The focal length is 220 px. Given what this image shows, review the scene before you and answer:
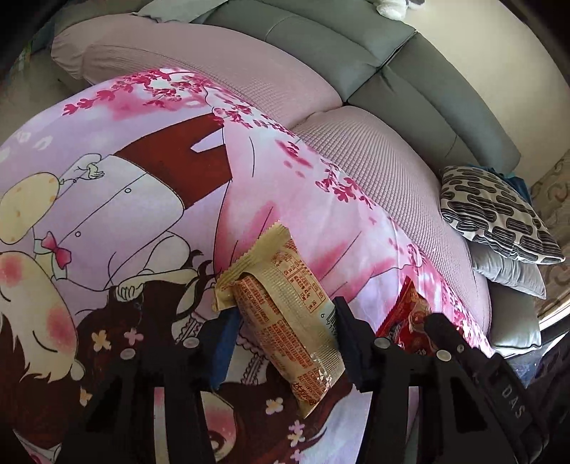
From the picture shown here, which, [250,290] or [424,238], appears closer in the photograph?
[250,290]

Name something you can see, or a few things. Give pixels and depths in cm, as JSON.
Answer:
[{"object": "pink cartoon-print sheet", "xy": [143, 178], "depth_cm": 12.2}, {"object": "tan wrapper", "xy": [285, 314], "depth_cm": 9.2}]

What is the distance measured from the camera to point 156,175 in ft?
0.42

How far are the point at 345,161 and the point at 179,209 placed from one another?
26.8 cm

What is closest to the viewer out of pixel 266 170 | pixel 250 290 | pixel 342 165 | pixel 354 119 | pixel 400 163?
pixel 250 290

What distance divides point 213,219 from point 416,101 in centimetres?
87.9

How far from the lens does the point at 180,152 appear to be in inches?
5.85

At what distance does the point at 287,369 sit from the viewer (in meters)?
0.10

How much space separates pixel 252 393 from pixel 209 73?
0.45 meters

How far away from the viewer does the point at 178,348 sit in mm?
70

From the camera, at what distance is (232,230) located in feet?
0.48

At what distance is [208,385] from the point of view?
6.0 centimetres

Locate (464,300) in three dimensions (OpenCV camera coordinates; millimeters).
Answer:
(369, 112, 324)

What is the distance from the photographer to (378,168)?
0.34 m

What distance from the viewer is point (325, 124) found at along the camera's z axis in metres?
0.37

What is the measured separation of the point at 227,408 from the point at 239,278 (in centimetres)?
8.2

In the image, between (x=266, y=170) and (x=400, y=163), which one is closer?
(x=266, y=170)

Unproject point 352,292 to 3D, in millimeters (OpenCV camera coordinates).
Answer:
(60, 41, 185)
